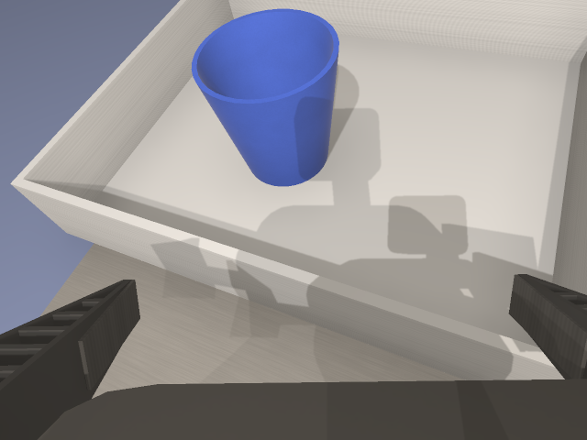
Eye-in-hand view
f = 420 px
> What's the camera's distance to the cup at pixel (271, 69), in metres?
About 0.275 m.
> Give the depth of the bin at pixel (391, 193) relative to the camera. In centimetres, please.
Somewhere near 26.6 cm.
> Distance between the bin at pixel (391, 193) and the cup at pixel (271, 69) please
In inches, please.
Approximately 4.4 in.
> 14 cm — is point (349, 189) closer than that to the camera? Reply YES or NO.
NO
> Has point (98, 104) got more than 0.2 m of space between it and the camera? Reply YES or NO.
YES
